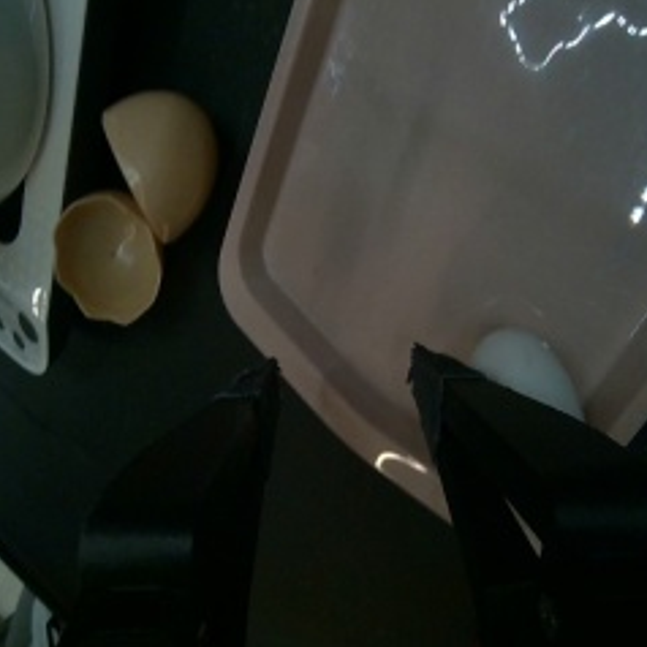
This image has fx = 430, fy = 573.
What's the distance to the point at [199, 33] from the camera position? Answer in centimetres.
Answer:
17 cm
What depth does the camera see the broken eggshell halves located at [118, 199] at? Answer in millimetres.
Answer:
163 mm
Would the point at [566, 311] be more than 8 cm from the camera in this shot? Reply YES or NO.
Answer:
YES
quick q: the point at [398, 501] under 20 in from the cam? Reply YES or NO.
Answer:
YES
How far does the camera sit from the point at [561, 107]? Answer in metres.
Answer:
0.13 m
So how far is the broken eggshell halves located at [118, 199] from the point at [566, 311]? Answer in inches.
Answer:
6 in
